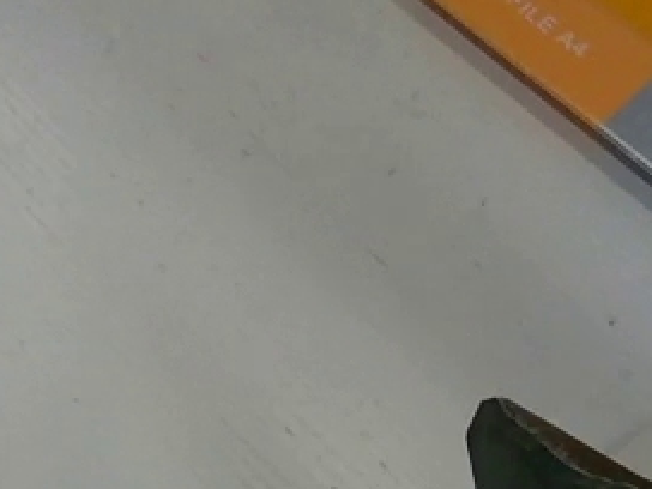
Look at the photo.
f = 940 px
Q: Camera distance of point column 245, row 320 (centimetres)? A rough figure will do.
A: I'd say 29 centimetres.
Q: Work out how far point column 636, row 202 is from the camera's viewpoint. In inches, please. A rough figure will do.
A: Estimated at 12 inches.
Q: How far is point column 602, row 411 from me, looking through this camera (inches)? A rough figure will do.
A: Estimated at 11 inches.
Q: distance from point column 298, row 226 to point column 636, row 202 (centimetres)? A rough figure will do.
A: Best guess: 11 centimetres.
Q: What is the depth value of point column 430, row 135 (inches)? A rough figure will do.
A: Roughly 12 inches from the viewpoint.
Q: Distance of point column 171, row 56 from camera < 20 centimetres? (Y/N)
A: N
